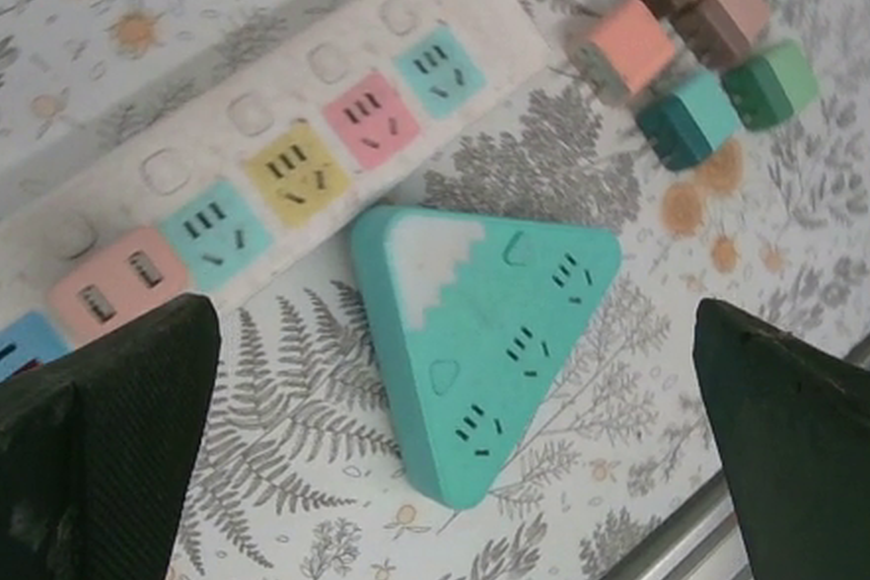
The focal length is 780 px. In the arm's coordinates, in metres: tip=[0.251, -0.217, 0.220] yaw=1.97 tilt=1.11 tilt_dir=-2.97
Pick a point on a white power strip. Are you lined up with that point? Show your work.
White power strip: at (206, 204)
Going straight down, the gripper lands at: (262, 341)
Offset right in the picture ≈ -0.031 m
Offset up in the picture ≈ 0.053 m
Picture right, in the arm's axes = (cos(yaw), sin(yaw)) = (cos(1.97), sin(1.97)) = (-0.389, 0.921)
Picture up, in the arm's axes = (-sin(yaw), cos(yaw)) = (-0.921, -0.389)
Move = offset right × picture right + offset up × picture up = -0.031 × (-0.389, 0.921) + 0.053 × (-0.921, -0.389) = (-0.037, -0.049) m
Goal = tip + move = (0.251, -0.217) + (-0.037, -0.049) = (0.214, -0.266) m
Length of the move = √((-0.037)² + (-0.049)²) = 0.061 m
Lined up (within 0.02 m)? 0.061 ≥ 0.02, so no
